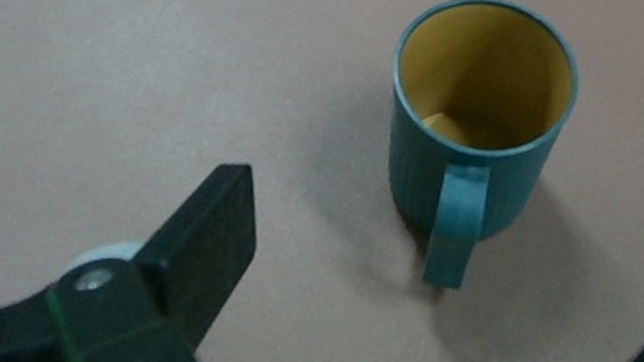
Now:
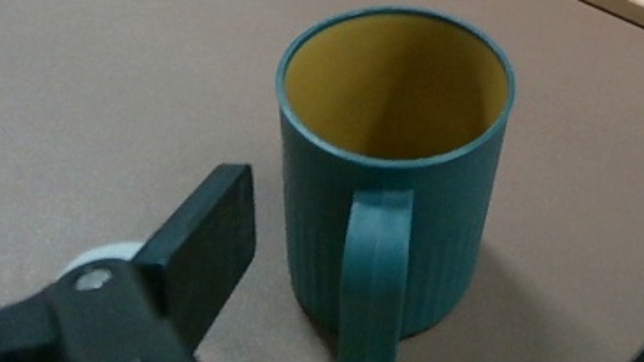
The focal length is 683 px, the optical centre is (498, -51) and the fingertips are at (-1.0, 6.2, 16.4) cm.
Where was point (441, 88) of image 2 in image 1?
[516, 63]
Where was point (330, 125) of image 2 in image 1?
[425, 78]
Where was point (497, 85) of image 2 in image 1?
[563, 82]
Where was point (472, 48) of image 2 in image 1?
[546, 41]
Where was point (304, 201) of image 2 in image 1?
[407, 153]
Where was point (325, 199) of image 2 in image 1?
[423, 155]
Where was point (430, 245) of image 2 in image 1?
[498, 197]
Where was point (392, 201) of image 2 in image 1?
[474, 175]
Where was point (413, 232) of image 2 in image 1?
[487, 195]
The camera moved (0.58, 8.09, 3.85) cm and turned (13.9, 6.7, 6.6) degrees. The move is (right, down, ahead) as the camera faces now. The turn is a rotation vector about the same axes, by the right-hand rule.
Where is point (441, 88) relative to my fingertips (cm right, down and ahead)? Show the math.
In image 1: (516, 63)
Lens distortion: small
Corrected for the turn = (516, 63) rotated by (-13.9, -6.7, -6.6) degrees = (458, 246)
Parallax in y = 246 - 88 = 158 px
Pixels from centre = 246 - (-51) = 297 px
Depth = (focal length × move down - pixels from centre × move ahead) / parallax = (683 × 8.09 - 297 × 3.85) / 158 = (5525.47 - 1143.45) / 158 = 4382.02 / 158 = 27.7 cm
Right of the camera = (x - centre x) × depth / focal length = (441 - 498) × 27.7 / 683 = -2.3 cm
Down from the camera = (y - centre y) × depth / focal length = (88 - (-51)) × 27.7 / 683 = 5.6 cm
Offset = (right, down, depth) - fingertips = (-2.3, 5.6, 27.7) - (-1.0, 6.2, 16.4) = (-1.3, -0.6, 11.3) cm
Between the fingers? no
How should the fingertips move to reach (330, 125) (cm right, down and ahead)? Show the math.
In image 1: (425, 78)
Lens distortion: small
Corrected for the turn = (425, 78) rotated by (-13.9, -6.7, -6.6) degrees = (360, 280)
Parallax in y = 280 - 125 = 155 px
Pixels from centre = 280 - (-51) = 331 px
Depth = (focal length × move down - pixels from centre × move ahead) / parallax = (683 × 8.09 - 331 × 3.85) / 155 = (5525.47 - 1274.35) / 155 = 4251.12 / 155 = 27.4 cm
Right of the camera = (x - centre x) × depth / focal length = (330 - 498) × 27.4 / 683 = -6.7 cm
Down from the camera = (y - centre y) × depth / focal length = (125 - (-51)) × 27.4 / 683 = 7.1 cm
Offset = (right, down, depth) - fingertips = (-6.7, 7.1, 27.4) - (-1.0, 6.2, 16.4) = (-5.7, 0.9, 11.0) cm
Between the fingers? no
